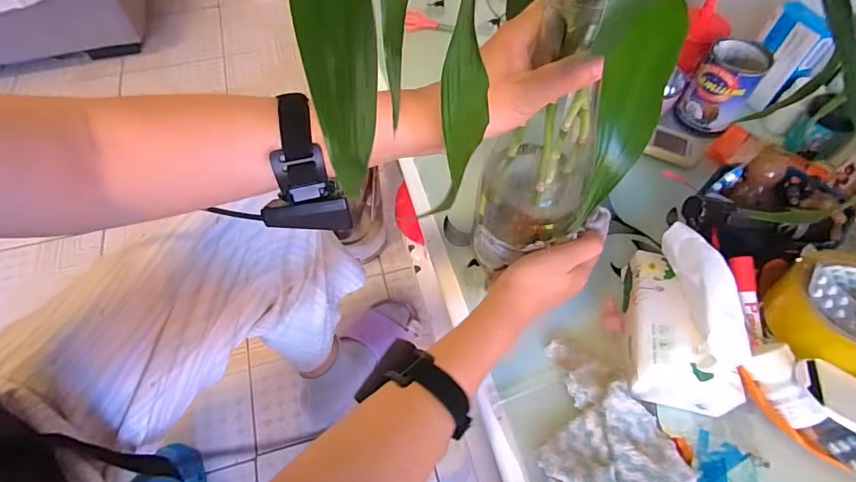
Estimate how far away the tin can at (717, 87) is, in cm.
61.1
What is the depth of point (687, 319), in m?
0.377
